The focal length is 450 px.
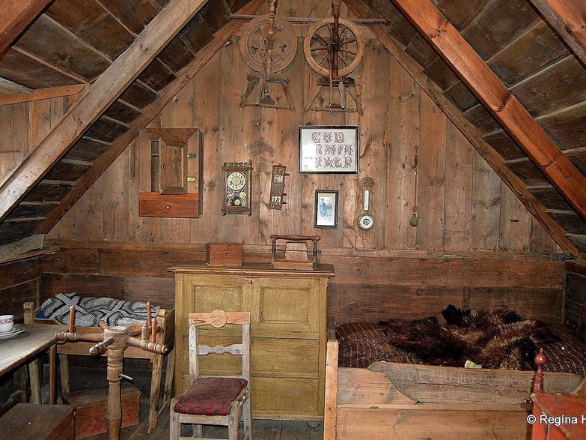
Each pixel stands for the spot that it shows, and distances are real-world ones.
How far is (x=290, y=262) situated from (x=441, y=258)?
124cm

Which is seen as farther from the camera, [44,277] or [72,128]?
[44,277]

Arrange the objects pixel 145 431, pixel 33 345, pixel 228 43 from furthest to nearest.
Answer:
pixel 228 43 → pixel 145 431 → pixel 33 345

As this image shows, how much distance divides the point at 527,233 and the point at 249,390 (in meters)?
2.40

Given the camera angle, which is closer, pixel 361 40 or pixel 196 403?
pixel 196 403

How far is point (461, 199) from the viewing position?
346 centimetres

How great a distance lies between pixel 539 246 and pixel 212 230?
257cm

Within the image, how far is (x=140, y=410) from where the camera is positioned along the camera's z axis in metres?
3.28

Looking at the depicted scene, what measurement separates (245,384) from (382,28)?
8.80ft

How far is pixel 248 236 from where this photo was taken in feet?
11.7

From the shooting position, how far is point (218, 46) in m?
3.44

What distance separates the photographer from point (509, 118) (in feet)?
7.91

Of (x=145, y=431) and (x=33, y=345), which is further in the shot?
(x=145, y=431)

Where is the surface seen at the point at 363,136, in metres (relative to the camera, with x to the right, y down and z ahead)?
(0.55, -0.65, 3.48)

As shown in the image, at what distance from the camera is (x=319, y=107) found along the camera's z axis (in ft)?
11.4

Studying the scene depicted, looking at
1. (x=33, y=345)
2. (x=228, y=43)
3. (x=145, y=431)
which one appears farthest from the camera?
(x=228, y=43)

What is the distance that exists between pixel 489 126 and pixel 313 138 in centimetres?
126

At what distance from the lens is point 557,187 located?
252cm

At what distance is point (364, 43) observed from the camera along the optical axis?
3.40 meters

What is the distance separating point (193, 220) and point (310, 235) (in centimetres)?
95

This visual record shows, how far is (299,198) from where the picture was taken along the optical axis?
3521 mm

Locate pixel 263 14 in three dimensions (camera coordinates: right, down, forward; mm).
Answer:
(-222, -1560, 3391)

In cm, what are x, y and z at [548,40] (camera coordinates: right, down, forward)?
(116, -82, 202)
